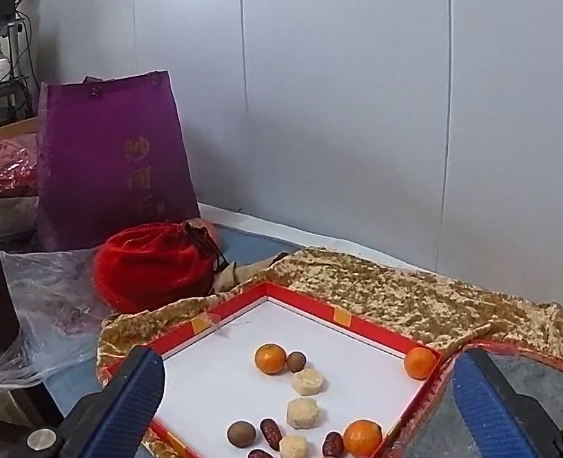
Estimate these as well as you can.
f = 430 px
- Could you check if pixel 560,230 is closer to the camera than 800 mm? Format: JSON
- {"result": true}
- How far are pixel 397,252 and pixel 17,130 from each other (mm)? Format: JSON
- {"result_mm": 1141}
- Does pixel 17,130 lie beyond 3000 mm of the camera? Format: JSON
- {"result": false}
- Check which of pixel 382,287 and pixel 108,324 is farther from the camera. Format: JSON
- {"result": "pixel 382,287"}
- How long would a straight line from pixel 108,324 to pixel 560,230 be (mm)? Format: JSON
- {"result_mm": 610}
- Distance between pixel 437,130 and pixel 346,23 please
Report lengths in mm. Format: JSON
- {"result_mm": 213}
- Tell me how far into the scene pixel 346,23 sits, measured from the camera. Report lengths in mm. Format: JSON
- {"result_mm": 582}
